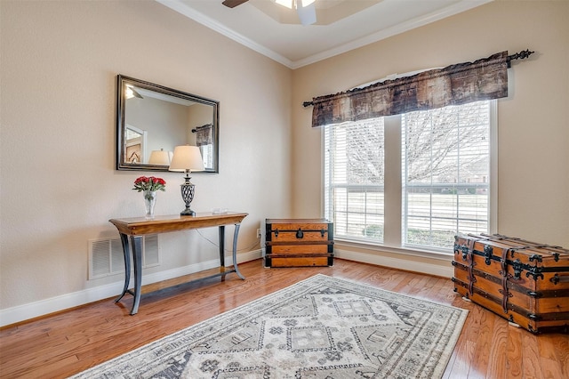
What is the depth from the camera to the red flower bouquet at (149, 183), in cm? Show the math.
Opposite edges: (133, 184), (166, 183)
True span across the line of sight ≈ 29.8 cm
Apparent span = sqrt((166 - 133)^2 + (184 - 183)^2) = 33 px
Focal length ≈ 280 px
Distance from the camera = focal length * true span / apparent span = 280 * 29.8 / 33 = 252.8 cm
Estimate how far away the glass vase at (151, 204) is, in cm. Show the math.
Opposite edges: (150, 191), (150, 218)
True span across the line of sight ≈ 25.0 cm
Apparent span = 218 - 191 = 27 px
Distance from the camera = focal length * true span / apparent span = 280 * 25.0 / 27 = 259.3 cm
